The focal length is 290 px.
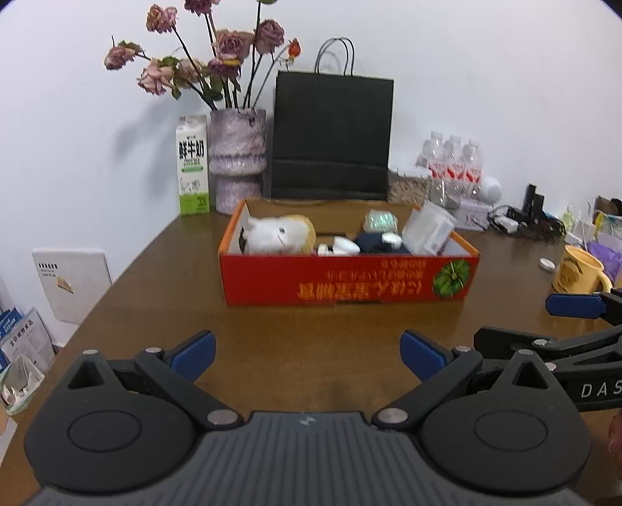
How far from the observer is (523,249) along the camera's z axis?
1.838ft

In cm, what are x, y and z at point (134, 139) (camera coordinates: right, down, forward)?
(-48.0, -33.2, 64.5)

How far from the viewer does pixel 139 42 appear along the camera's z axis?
1.689 feet

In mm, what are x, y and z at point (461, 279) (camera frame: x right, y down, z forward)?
(204, 25, 349)

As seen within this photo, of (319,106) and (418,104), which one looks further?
(418,104)

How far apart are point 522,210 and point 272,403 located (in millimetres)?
982

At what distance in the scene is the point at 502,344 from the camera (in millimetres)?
130

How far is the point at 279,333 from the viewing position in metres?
0.302

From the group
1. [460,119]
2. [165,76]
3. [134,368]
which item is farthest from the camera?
[460,119]

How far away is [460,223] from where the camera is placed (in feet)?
2.128

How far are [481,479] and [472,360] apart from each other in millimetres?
56

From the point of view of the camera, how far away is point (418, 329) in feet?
1.027

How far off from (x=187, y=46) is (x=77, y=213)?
2.034 feet

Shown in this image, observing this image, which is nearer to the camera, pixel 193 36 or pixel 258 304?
pixel 258 304

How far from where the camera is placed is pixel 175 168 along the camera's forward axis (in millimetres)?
692

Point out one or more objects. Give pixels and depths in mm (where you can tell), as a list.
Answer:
- yellow mug (575, 271)
- red cardboard box (346, 278): 330 mm
- milk carton (191, 171): 606 mm
- small lid (546, 265): 471 mm
- shiny wrapped ball (379, 222): 490 mm
- black paper bag (331, 140): 581 mm

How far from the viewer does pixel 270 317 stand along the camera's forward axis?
32.6 cm

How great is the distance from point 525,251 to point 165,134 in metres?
0.950
